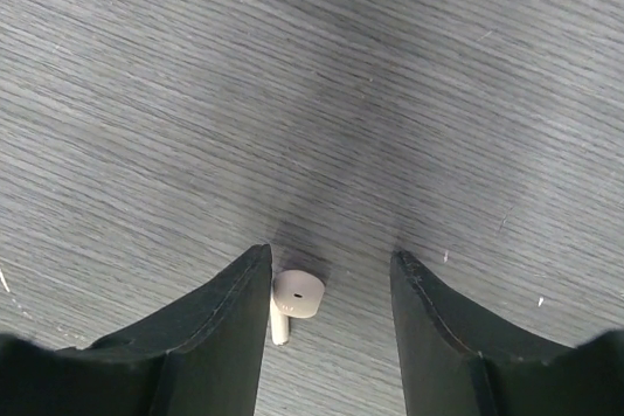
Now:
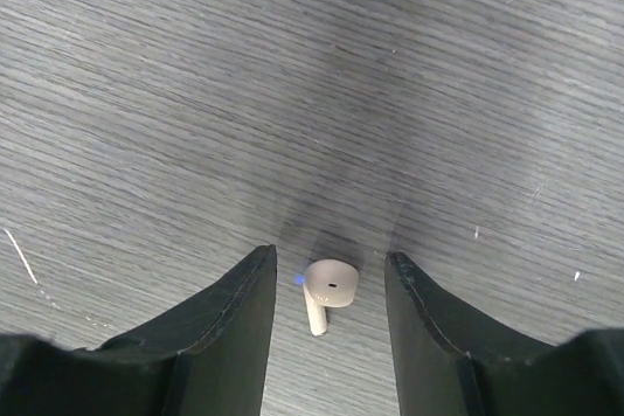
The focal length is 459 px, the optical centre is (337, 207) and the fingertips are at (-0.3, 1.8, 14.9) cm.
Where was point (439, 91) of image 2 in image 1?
[413, 120]
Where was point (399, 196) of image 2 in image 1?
[372, 219]
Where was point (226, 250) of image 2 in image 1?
[202, 265]
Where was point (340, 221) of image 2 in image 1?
[314, 240]
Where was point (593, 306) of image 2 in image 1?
[555, 331]
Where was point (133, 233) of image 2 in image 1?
[111, 244]
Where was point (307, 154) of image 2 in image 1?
[285, 175]
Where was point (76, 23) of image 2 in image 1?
[66, 38]
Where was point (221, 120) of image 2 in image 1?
[203, 138]
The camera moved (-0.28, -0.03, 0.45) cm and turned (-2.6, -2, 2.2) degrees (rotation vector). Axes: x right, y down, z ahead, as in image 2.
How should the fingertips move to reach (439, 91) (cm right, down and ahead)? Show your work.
In image 1: (413, 120)
Lens distortion: small, but the parallax is too slight for a reliable depth
Depth by eye ≈ 12.9 cm
Right of the camera = (x - centre x) × depth / focal length = (439 - 337) × 12.9 / 459 = 2.9 cm
Down from the camera = (y - centre y) × depth / focal length = (91 - 207) × 12.9 / 459 = -3.3 cm
Offset = (right, down, depth) - fingertips = (2.9, -3.3, 12.9) - (-0.3, 1.8, 14.9) = (3.2, -5.1, -2.0) cm
Between the fingers? no
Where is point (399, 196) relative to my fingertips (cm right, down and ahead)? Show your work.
In image 1: (372, 219)
Lens distortion: small
Corrected for the turn = (372, 219) rotated by (2.6, 2, -2.2) degrees = (388, 197)
Disparity in x = 388 - 399 = -11 px
Pixels from centre = 388 - 337 = 51 px
Depth = (focal length × move right - pixels from centre × move ahead) / disparity = (459 × (-0.28) - 51 × 0.45) / (-11) = (-128.52 - 22.95) / (-11) = -151.47 / (-11) = 13.8 cm
Right of the camera = (x - centre x) × depth / focal length = (399 - 337) × 13.8 / 459 = 1.9 cm
Down from the camera = (y - centre y) × depth / focal length = (196 - 207) × 13.8 / 459 = -0.3 cm
Offset = (right, down, depth) - fingertips = (1.9, -0.3, 13.8) - (-0.3, 1.8, 14.9) = (2.2, -2.1, -1.1) cm
Between the fingers? no
